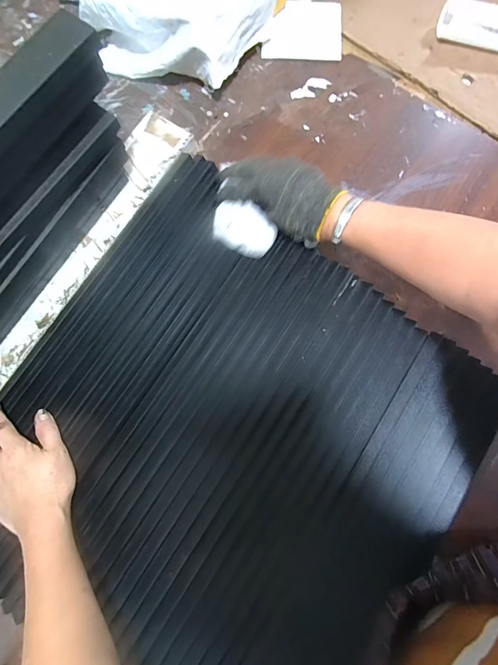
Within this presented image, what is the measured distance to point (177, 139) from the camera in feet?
1.45

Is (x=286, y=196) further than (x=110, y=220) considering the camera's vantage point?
No

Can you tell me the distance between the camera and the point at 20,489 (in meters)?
0.33

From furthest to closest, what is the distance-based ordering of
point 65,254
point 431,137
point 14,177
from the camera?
point 431,137
point 65,254
point 14,177

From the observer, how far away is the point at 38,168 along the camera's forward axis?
1.050 ft

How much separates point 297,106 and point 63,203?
38.8 cm

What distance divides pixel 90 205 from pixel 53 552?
39.2 cm

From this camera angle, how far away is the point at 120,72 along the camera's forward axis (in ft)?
1.61

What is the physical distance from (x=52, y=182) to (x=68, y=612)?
0.42 meters

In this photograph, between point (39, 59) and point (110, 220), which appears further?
point (110, 220)

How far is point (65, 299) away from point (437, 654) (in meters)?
0.49

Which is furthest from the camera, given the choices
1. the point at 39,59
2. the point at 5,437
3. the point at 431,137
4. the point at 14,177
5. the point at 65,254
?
the point at 431,137

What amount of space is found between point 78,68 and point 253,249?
23.8cm

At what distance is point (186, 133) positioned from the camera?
44.4cm

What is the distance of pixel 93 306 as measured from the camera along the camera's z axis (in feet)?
1.33

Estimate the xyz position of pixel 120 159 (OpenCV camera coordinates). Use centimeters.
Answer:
(-16.2, -21.7, 38.9)

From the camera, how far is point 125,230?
42.4 centimetres

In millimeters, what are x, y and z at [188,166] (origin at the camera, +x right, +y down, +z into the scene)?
(-86, -235, 438)

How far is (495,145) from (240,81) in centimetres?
41.9

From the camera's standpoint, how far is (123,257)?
1.366 feet

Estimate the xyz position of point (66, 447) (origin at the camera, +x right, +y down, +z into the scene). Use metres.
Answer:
(-0.217, 0.137, 0.367)

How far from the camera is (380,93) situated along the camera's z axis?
50.0 centimetres
